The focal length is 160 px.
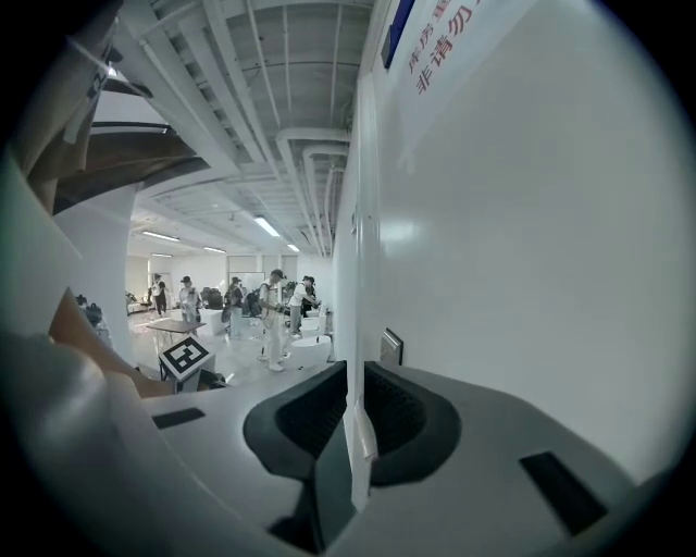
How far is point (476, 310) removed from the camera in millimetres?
103

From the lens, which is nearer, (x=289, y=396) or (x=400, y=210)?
(x=289, y=396)

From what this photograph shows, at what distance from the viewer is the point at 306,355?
248.6 centimetres

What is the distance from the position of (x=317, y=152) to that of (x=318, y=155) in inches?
4.24

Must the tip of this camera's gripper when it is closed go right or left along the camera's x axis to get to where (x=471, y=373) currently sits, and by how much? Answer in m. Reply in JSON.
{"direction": "right", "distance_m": 0.099}

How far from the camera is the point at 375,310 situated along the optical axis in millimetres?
366

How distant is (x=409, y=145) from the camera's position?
0.187 m

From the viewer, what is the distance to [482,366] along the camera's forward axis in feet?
0.301

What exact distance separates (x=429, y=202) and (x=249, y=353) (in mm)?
3753

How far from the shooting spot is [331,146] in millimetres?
1028

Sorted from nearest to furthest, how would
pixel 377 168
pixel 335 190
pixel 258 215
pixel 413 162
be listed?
pixel 413 162 < pixel 377 168 < pixel 335 190 < pixel 258 215

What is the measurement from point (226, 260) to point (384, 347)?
487.1cm

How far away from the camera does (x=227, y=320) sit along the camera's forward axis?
11.711 ft

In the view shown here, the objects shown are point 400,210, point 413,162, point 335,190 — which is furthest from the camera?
point 335,190

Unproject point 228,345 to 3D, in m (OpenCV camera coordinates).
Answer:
(-2.782, 1.415, 3.057)

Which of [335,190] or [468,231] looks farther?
[335,190]

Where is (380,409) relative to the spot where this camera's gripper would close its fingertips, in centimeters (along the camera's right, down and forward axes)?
(2.4, 2.4, -2.3)

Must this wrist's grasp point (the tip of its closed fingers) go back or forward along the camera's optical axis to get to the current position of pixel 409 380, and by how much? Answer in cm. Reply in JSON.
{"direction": "back", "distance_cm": 3.0}

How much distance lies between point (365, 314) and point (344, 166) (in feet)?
4.491

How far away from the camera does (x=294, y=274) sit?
436.8cm

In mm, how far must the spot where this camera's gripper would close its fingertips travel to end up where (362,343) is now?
322

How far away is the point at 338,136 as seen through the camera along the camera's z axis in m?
0.903

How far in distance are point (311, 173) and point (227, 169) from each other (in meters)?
0.904

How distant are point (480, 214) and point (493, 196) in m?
0.017

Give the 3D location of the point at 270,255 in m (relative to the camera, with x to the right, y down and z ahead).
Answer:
(-2.198, -0.740, 4.093)

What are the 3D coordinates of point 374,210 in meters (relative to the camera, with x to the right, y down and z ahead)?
(0.052, -0.169, 0.364)

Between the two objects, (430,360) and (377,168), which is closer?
(430,360)
